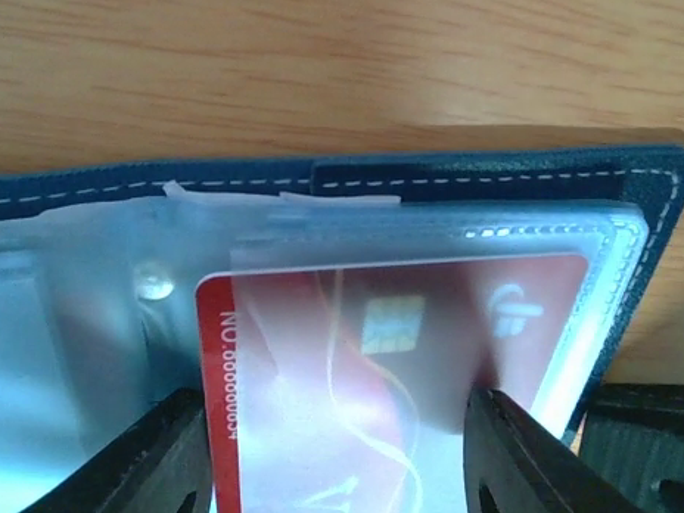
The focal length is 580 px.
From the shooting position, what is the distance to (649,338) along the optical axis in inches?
4.42

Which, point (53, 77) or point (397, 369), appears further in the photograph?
point (397, 369)

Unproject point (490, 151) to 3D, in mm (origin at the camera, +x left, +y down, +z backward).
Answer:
(-21, -15, -80)

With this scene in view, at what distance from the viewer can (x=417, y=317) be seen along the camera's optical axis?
82 mm

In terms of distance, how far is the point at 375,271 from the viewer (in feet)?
0.249

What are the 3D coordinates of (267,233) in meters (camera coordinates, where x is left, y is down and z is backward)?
(0.009, -0.003, -0.073)

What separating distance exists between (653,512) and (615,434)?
0.62 inches

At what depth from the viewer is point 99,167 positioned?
0.071m

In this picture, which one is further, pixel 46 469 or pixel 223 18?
pixel 46 469

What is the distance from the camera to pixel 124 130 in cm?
6.9

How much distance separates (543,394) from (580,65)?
5.4 cm

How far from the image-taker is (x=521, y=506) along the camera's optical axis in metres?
0.074

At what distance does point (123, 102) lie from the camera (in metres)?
0.067

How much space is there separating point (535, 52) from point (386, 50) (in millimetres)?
19

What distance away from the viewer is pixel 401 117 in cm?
7.4

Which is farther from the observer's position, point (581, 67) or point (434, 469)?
point (434, 469)

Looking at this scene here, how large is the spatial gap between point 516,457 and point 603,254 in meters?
0.031

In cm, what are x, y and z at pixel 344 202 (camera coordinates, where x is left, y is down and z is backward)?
(0.0, -0.7, -7.6)

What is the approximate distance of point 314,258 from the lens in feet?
0.241

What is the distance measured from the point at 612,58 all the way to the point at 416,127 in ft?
0.089

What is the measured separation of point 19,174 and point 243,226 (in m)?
0.028
